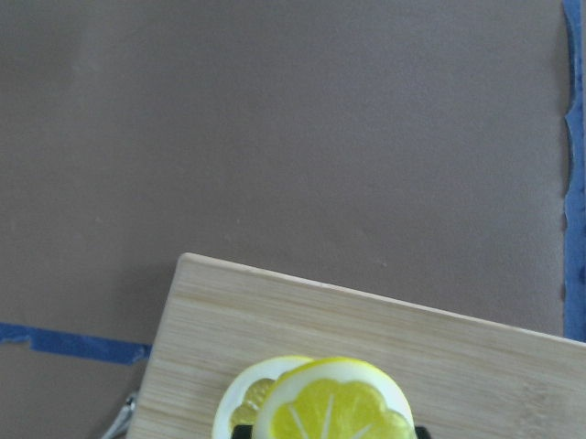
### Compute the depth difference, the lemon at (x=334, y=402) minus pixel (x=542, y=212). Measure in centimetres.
-8 cm

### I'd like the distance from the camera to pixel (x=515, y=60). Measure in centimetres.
23 cm

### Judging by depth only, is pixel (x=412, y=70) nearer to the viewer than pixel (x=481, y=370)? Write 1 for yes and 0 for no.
0

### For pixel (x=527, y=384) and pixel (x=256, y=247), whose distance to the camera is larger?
Pixel (x=256, y=247)

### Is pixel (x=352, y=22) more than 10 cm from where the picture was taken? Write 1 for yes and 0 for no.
1

